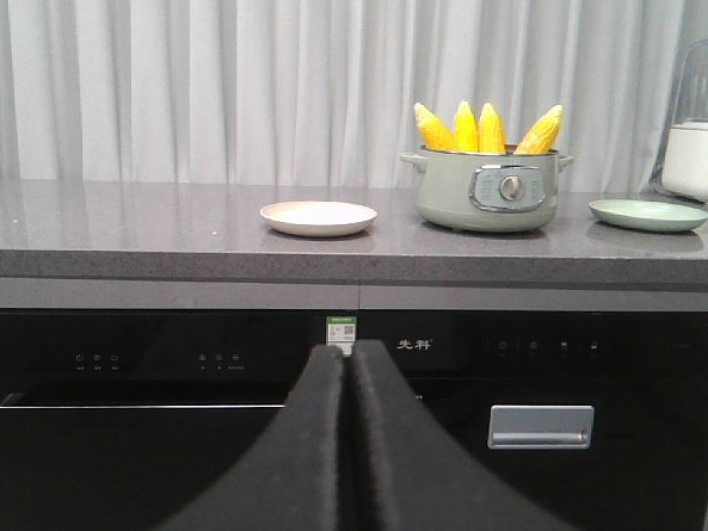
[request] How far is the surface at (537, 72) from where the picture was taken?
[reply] around 55.0 inches
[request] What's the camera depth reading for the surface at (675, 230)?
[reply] around 41.0 inches
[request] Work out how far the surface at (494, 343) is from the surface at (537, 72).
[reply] around 31.2 inches
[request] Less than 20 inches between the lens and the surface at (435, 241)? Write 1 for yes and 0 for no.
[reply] 0
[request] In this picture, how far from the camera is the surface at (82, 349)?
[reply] around 33.8 inches
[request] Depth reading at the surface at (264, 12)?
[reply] around 52.0 inches
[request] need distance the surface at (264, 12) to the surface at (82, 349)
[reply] around 33.7 inches
